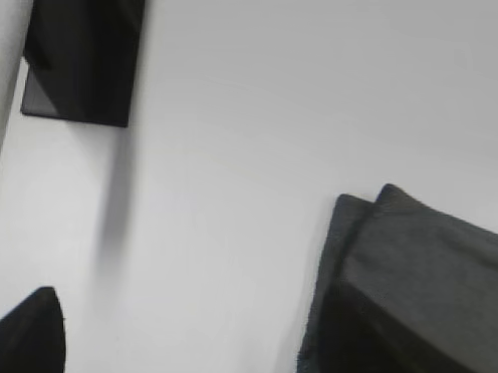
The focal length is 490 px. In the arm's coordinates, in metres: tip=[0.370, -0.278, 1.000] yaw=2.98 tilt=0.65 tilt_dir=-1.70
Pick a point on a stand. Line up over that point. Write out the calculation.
Stand: pixel (81, 60)
Going straight down, the gripper lands at: (195, 330)
Offset right in the picture ≈ -0.075 m
Offset up in the picture ≈ 0.179 m
Picture right, in the arm's axes = (cos(yaw), sin(yaw)) = (cos(2.98), sin(2.98)) = (-0.987, 0.161)
Picture up, in the arm's axes = (-sin(yaw), cos(yaw)) = (-0.161, -0.987)
Move = offset right × picture right + offset up × picture up = -0.075 × (-0.987, 0.161) + 0.179 × (-0.161, -0.987) = (0.045, -0.189) m
Goal = tip + move = (0.370, -0.278) + (0.045, -0.189) = (0.415, -0.467) m
Distance to move = √(0.045² + (-0.189)²) = 0.194 m
Lined up to begin with (within 0.02 m)? 0.194 ≥ 0.02, so no
